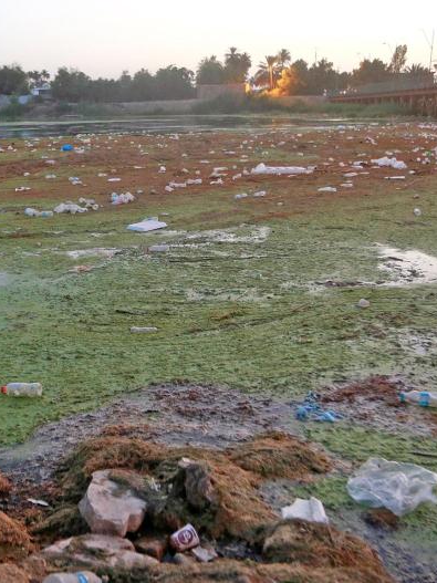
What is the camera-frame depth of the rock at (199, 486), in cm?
177.7
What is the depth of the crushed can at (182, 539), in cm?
166.4
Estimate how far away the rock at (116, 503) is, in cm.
173.7
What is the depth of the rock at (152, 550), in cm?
163.3
